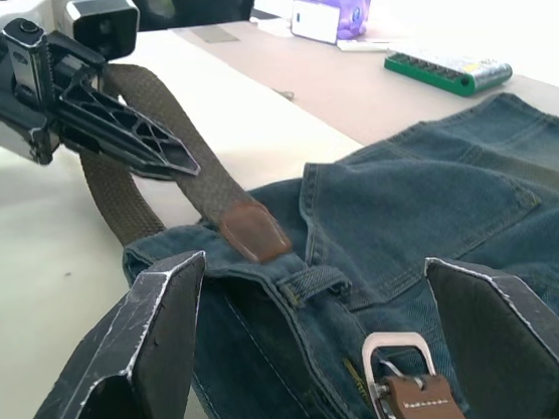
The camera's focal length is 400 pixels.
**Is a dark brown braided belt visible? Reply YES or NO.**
YES

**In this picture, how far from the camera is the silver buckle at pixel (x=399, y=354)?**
Roughly 0.164 m

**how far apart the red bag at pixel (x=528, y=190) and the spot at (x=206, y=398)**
Can't see any red bag

